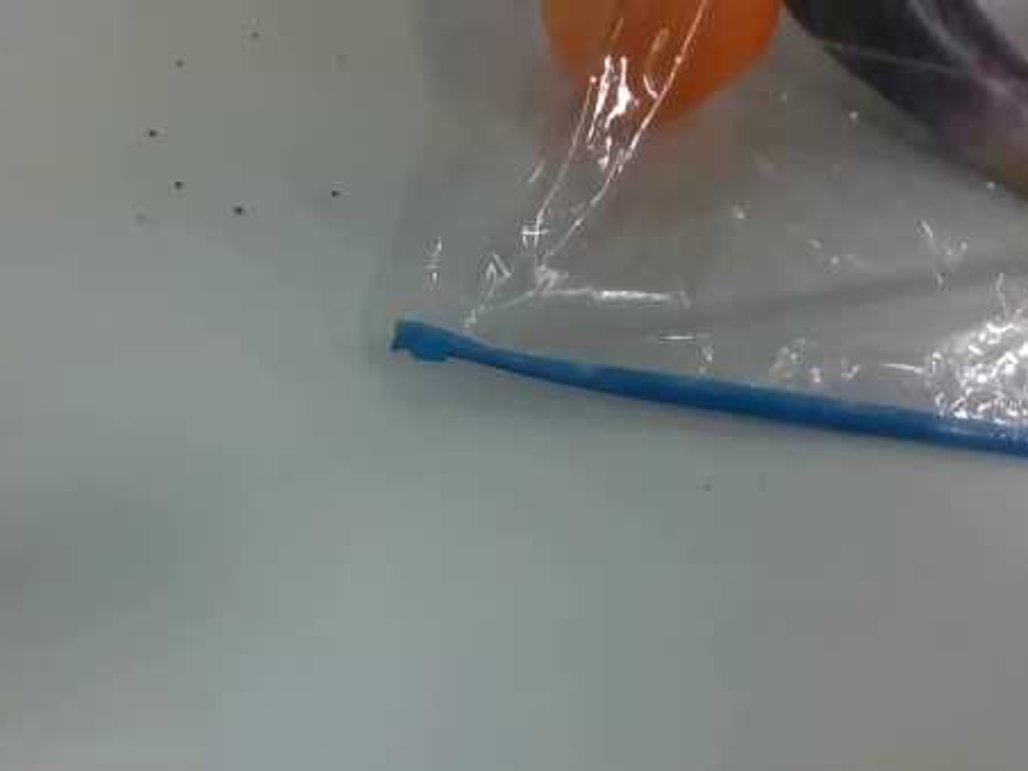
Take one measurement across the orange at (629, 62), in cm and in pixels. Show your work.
True span ≈ 6.1 cm
Edges: (558, 62), (751, 62)
Span in pixels = 751 - 558 = 193 px
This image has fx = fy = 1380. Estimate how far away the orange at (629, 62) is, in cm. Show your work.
Distance from the camera = focal length × true span / span in pixels = 1380 × 6.1 / 193 = 43.6 cm
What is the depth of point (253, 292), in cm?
43.3
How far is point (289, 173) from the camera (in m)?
0.444
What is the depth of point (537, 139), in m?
0.448
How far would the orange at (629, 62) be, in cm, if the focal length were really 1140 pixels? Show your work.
Distance from the camera = focal length × true span / span in pixels = 1140 × 6.1 / 193 = 36.0 cm
